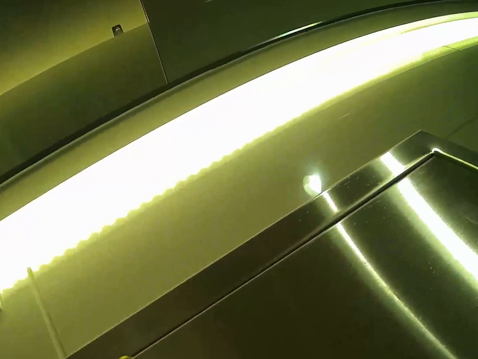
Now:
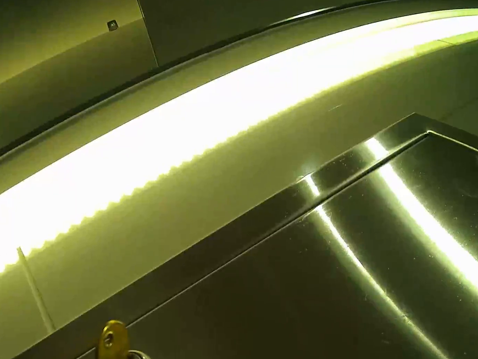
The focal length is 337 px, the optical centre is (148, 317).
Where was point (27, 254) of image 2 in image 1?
[36, 272]
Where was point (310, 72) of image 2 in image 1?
[317, 82]
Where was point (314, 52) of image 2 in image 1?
[322, 61]
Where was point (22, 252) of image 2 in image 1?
[31, 271]
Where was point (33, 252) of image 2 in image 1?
[42, 270]
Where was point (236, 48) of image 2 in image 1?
[243, 60]
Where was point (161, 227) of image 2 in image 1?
[168, 248]
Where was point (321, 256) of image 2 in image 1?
[327, 285]
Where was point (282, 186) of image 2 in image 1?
[289, 207]
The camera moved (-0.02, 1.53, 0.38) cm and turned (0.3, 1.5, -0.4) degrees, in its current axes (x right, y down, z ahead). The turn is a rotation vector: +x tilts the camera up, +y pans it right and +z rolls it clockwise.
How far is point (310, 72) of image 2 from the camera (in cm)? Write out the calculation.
Same point in image 1: (317, 82)
Lens distortion: too large to triangulate
Depth by eye ≈ 31.6 cm
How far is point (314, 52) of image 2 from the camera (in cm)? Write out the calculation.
Same point in image 1: (322, 61)
Lens distortion: too large to triangulate
Depth by eye ≈ 31.9 cm
